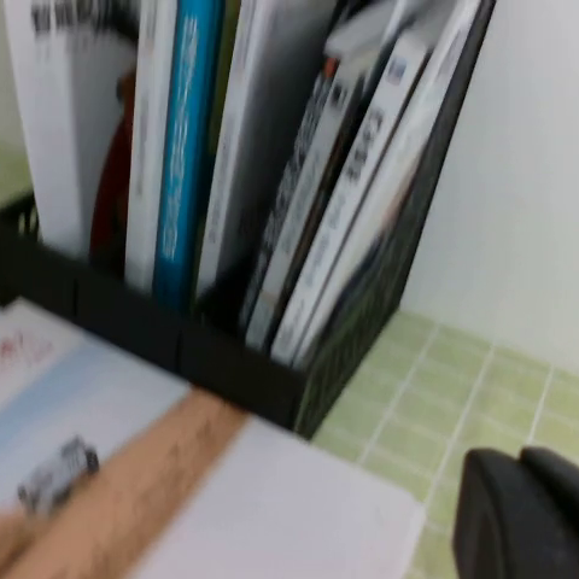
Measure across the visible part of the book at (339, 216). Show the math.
True size ~ 19.4 cm
Opposite edges: (278, 361), (417, 36)
Apparent size = sqrt((417 - 278)**2 + (361 - 36)**2) = 353 px
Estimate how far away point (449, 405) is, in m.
0.561
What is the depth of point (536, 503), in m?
0.093
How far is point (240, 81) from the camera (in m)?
0.411
